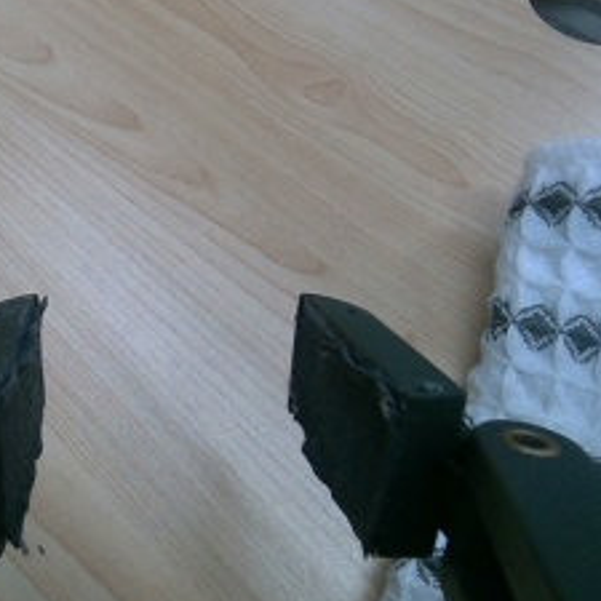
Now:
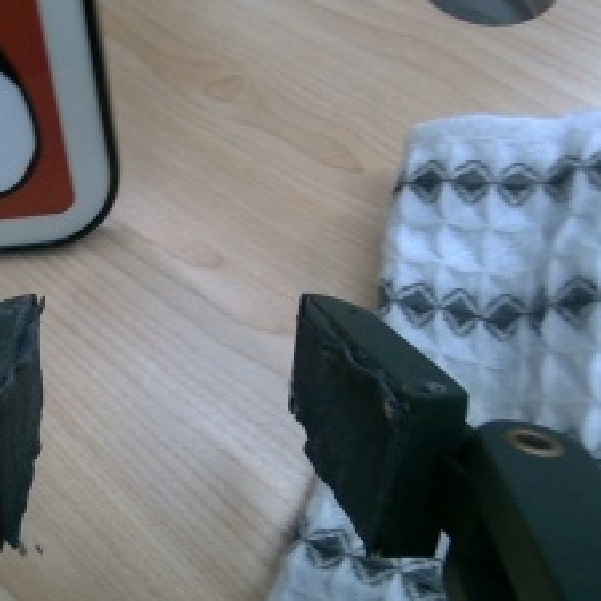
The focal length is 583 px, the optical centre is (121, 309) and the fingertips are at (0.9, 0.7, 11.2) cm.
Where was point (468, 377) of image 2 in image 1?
[587, 405]
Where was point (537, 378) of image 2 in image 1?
out of view
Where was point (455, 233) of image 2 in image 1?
[581, 258]
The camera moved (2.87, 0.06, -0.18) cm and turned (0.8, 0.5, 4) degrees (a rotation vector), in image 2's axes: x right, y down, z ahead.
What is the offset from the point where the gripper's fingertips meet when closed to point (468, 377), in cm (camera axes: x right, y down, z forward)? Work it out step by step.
Match in image 1: (587, 405)
Lens distortion: small
Without the rotation = (587, 405) rotated by (-0.8, -0.5, -4) degrees = (585, 380)
Disparity in x = 585 - 468 = 117 px
Pixels from centre = 585 - 121 = 464 px
Depth = (focal length * move right - pixels from centre * move ahead) / disparity = (583 * 2.87 - 464 * (-0.18)) / 117 = (1673.21 - (-83.52)) / 117 = 1756.73 / 117 = 15.0 cm
Right of the camera = (x - centre x) * depth / focal length = (468 - 121) * 15.0 / 583 = 8.9 cm
Down from the camera = (y - centre y) * depth / focal length = (377 - 309) * 15.0 / 583 = 1.7 cm
Offset = (right, down, depth) - fingertips = (8.9, 1.7, 15.0) - (0.9, 0.7, 11.2) = (8.0, 1.0, 3.8) cm
Between the fingers? no
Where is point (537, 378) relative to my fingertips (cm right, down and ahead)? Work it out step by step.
Match in image 1: out of view, so can't triangulate
Depth by eye ≈ 13.2 cm
Right of the camera = (x - centre x) * depth / focal length = (537 - 121) * 13.2 / 583 = 9.4 cm
Down from the camera = (y - centre y) * depth / focal length = (378 - 309) * 13.2 / 583 = 1.6 cm
Offset = (right, down, depth) - fingertips = (9.4, 1.6, 13.2) - (0.9, 0.7, 11.2) = (8.5, 0.9, 2.0) cm
Between the fingers? no
